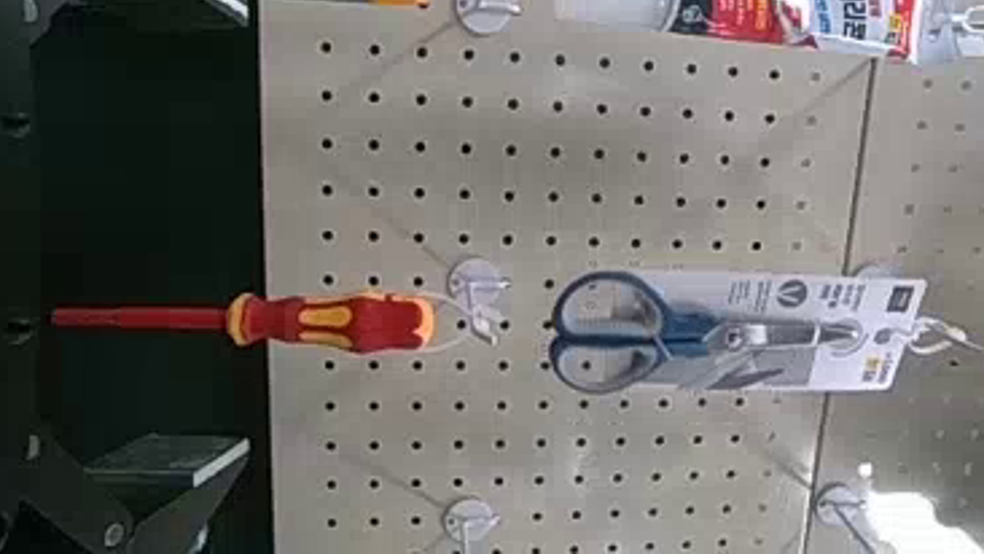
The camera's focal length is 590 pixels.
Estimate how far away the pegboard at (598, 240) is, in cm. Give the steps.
Real span ≈ 39.3 cm
Opposite edges: (267, 240), (845, 240)
Span in pixels = 845 − 267 = 578 px
Depth = focal length × real span ÷ span in pixels = 590 × 39.3 ÷ 578 = 40.1 cm
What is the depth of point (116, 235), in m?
0.37
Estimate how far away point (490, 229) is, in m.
0.38
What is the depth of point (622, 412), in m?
0.41
